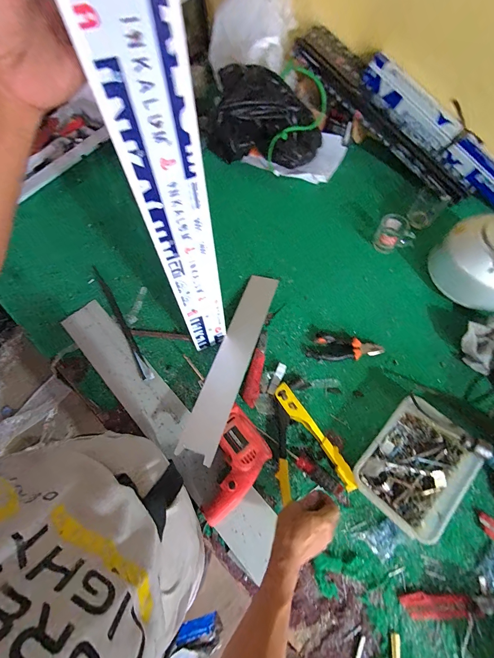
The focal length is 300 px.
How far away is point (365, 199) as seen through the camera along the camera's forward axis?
934 mm

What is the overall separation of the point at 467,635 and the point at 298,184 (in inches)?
43.25

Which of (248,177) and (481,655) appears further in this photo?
(248,177)

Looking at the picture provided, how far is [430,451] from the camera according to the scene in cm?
61.8

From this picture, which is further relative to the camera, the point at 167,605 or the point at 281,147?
the point at 281,147

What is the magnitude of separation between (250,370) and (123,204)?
677mm

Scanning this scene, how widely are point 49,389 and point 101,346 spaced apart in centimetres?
79.9

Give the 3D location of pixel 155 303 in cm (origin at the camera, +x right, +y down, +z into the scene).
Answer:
(-24.3, -6.8, 80.3)

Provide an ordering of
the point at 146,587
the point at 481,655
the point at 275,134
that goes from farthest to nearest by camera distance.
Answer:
1. the point at 275,134
2. the point at 481,655
3. the point at 146,587

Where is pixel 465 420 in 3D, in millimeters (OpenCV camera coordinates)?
(463, 194, 643)

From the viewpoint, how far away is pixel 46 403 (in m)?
1.299

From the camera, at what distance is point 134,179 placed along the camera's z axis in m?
0.312

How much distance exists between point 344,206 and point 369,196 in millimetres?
83

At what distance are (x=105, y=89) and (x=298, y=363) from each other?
59.8cm

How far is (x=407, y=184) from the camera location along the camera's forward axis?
898 mm

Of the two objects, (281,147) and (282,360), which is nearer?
(282,360)

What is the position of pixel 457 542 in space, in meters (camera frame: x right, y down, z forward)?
(0.393, 0.399, 0.567)

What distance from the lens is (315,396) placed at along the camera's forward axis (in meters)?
0.688

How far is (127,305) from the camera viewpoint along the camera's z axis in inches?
30.94

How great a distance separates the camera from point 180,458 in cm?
64.0

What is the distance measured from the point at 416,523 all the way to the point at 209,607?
0.876 m

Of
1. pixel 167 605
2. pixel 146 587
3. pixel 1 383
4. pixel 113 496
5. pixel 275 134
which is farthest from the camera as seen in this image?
pixel 1 383

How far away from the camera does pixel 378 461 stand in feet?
1.961
